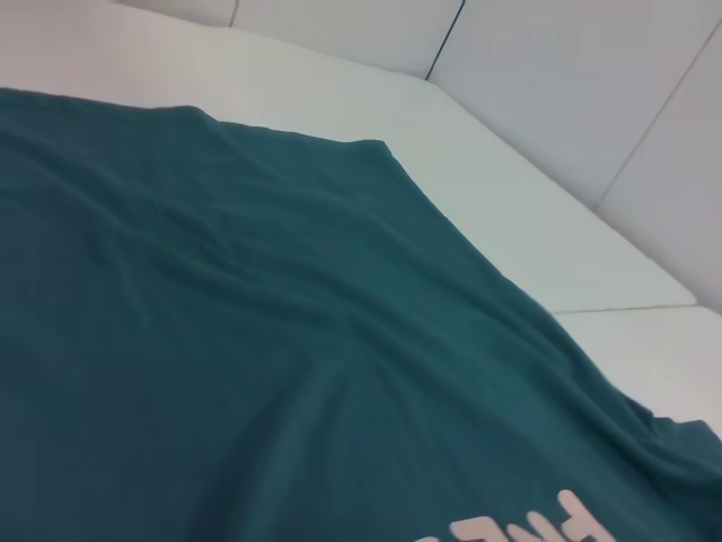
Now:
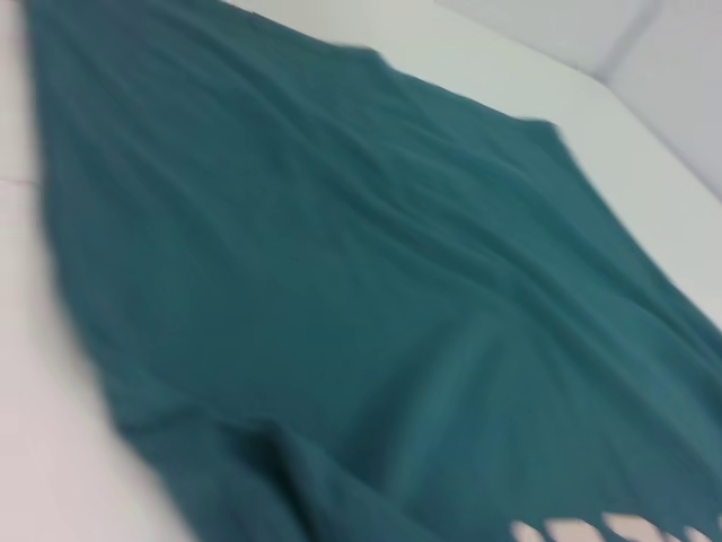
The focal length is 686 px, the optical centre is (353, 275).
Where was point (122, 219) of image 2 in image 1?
out of view
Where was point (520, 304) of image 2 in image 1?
[361, 337]
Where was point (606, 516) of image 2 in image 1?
[453, 525]
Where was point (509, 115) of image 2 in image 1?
[338, 141]
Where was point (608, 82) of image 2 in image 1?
[434, 82]
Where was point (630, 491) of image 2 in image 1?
[472, 494]
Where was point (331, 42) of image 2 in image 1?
[148, 105]
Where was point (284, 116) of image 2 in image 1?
[105, 201]
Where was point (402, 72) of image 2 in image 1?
[223, 122]
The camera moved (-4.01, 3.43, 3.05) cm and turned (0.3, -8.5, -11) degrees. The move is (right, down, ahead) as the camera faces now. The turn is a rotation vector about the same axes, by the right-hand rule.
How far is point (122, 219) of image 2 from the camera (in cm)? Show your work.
Match in image 1: out of view, so can't triangulate
Depth by eye ≈ 30.9 cm
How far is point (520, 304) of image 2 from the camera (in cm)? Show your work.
Match in image 1: (361, 337)
Lens distortion: small
With the camera's turn undone = (361, 337) rotated by (-0.3, 8.5, 11) degrees = (451, 352)
Disparity in x = 451 - 520 = -69 px
Pixels from centre = 451 - 353 = 98 px
Depth = (focal length · move right - pixels from centre · move ahead) / disparity = (686 · (-4.01) - 98 · 3.05) / (-69) = (-2750.86 - 298.9) / (-69) = -3049.76 / (-69) = 44.2 cm
